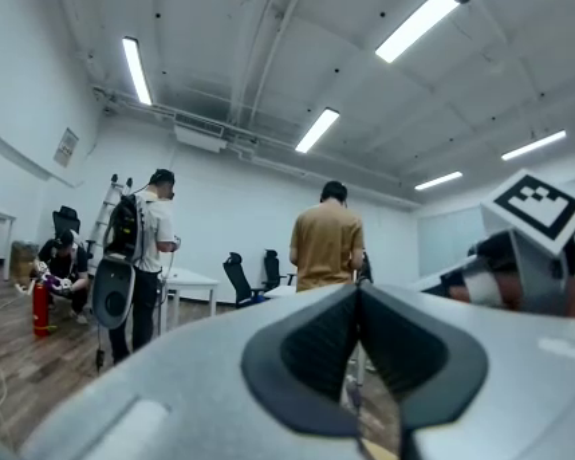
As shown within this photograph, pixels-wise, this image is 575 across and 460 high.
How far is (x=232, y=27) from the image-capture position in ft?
5.26

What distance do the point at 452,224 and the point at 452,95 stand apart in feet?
10.04

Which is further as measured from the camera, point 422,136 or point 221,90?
point 422,136

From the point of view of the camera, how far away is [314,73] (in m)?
2.18

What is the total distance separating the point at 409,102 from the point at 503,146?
2.64 m

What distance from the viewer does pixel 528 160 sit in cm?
201.8

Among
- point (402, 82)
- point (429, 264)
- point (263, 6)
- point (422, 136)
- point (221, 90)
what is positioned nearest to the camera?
point (263, 6)

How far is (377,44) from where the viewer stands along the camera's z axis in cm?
152.1

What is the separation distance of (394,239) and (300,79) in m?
4.18

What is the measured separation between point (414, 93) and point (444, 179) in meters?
1.96

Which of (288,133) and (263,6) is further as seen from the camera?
(288,133)

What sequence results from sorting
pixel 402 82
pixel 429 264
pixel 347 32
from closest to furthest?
pixel 347 32 → pixel 402 82 → pixel 429 264

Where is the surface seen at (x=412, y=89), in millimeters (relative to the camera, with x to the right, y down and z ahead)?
(1698, -1991, 2032)

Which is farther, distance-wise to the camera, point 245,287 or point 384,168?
point 384,168

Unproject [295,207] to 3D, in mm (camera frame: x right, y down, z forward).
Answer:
(147, -437, 3958)

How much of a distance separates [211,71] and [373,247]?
4.55 meters

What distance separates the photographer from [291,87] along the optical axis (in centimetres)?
252.9

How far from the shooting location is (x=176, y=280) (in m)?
1.58

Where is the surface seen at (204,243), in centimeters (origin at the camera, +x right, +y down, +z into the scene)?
(-138.3, 24.6, 347.9)

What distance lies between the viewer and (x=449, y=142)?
2.93 m

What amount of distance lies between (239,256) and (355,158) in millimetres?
3139

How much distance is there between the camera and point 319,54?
186.9cm

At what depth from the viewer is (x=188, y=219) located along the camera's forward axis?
3.42 meters
